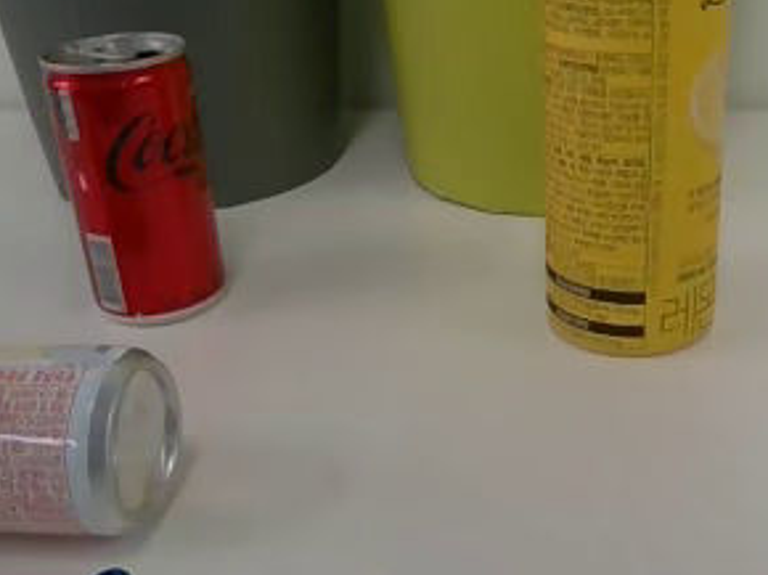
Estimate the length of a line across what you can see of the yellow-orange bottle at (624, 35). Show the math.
Physical span ≈ 5.8 cm
Opposite edges: (546, 35), (726, 35)
Span in the image = 726 - 546 = 180 px
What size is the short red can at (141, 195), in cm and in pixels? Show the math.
Physical span ≈ 11.1 cm
Opposite edges: (109, 36), (166, 319)
Span in the image = √((166 - 109)² + (319 - 36)²) = 289 px
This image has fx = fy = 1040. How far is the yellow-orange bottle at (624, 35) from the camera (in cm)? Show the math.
Distance from the camera = focal length × physical span / span in the image = 1040 × 5.8 / 180 = 33.5 cm
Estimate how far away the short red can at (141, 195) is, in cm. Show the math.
Distance from the camera = focal length × physical span / span in the image = 1040 × 11.1 / 289 = 39.9 cm
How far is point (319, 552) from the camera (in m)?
0.287
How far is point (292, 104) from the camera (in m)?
0.525
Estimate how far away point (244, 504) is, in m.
0.308
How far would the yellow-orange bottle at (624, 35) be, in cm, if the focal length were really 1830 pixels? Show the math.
Distance from the camera = focal length × physical span / span in the image = 1830 × 5.8 / 180 = 59.0 cm
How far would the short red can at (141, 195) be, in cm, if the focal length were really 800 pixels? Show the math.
Distance from the camera = focal length × physical span / span in the image = 800 × 11.1 / 289 = 30.7 cm
